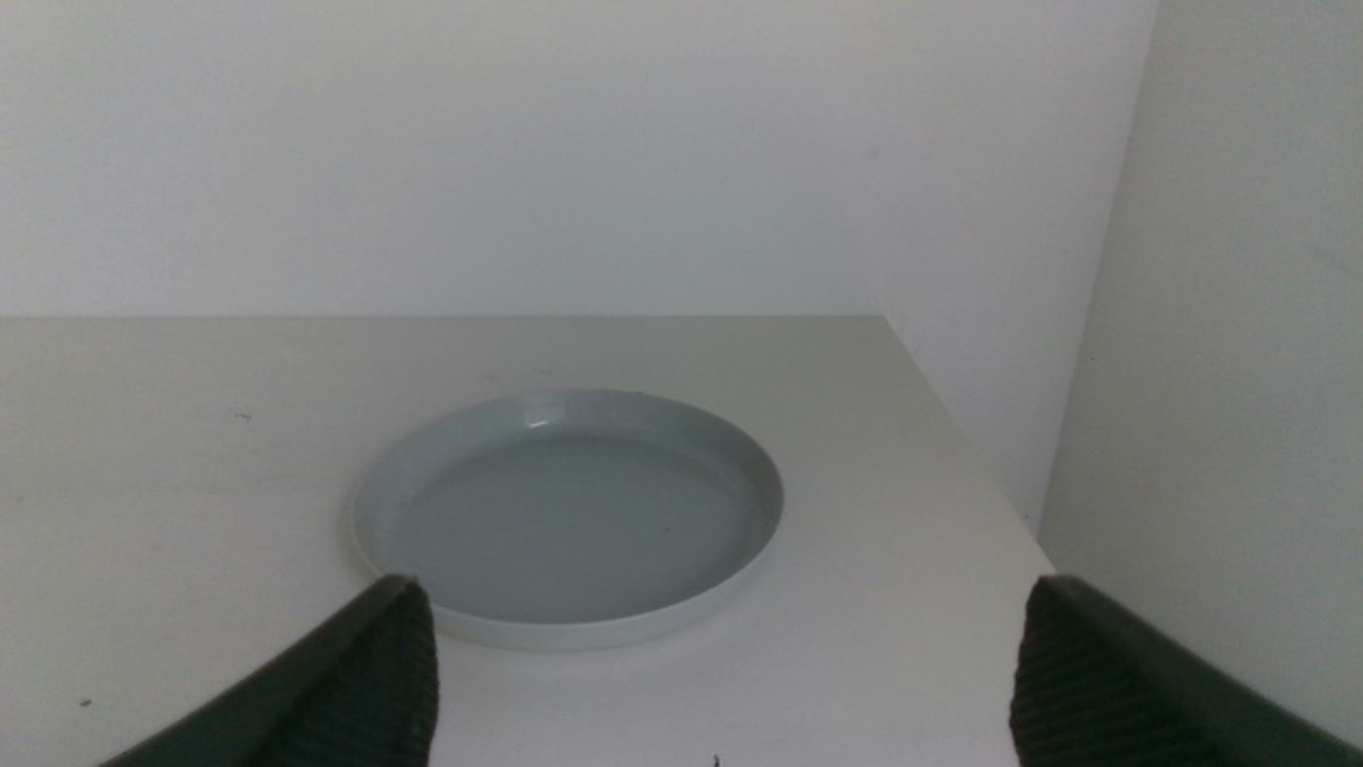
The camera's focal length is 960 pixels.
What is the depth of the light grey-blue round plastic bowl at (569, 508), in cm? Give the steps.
True span ~ 18.3 cm
Opposite edges: (352, 519), (778, 519)
Span in the image = 778 - 352 = 426 px
Depth = focal length * true span / span in the image = 960 * 18.3 / 426 = 41.2 cm
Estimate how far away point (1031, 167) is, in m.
0.619
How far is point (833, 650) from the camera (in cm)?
35.9
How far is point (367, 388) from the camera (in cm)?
54.7
